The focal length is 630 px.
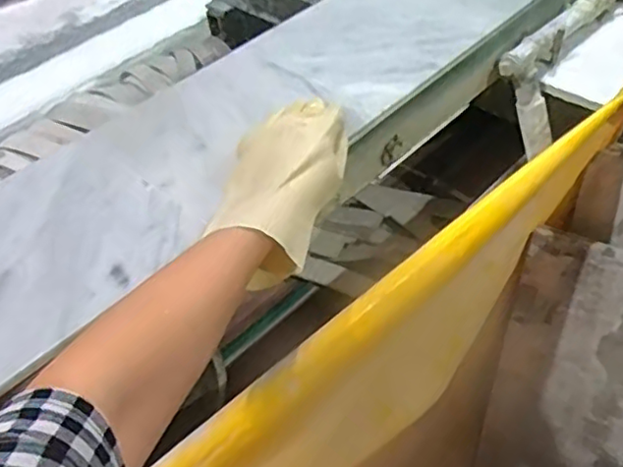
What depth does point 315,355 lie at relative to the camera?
19.75 inches

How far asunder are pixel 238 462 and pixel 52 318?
0.187 meters

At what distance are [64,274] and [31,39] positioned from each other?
8.151ft

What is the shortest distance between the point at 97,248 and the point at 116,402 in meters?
0.202

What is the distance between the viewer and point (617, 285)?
0.697 m

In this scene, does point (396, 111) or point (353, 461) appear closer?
point (396, 111)

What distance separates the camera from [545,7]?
75.3 cm

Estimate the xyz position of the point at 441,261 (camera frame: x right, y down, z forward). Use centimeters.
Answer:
(11.1, 2.4, 53.2)

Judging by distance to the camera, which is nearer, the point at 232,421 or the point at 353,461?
the point at 232,421

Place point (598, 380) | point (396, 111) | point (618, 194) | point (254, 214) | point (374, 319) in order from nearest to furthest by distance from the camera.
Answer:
1. point (254, 214)
2. point (374, 319)
3. point (396, 111)
4. point (618, 194)
5. point (598, 380)

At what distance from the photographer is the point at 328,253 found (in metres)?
0.846

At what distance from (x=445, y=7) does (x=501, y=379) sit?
495 mm

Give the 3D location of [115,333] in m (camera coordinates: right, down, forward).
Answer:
(-0.105, 0.054, 0.344)

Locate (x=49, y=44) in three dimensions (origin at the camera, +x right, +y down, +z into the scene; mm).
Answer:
(-1063, -768, 2632)

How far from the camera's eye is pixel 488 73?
70.9 centimetres

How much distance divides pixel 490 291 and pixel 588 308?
0.129 meters

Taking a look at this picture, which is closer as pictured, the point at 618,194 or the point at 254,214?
the point at 254,214

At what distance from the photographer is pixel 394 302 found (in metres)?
0.525

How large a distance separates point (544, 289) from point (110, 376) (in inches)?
22.40

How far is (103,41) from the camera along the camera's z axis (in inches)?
105.12

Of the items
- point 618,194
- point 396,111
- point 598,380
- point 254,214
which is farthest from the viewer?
point 598,380

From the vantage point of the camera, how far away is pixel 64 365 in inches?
12.71

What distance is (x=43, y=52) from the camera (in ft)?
8.469
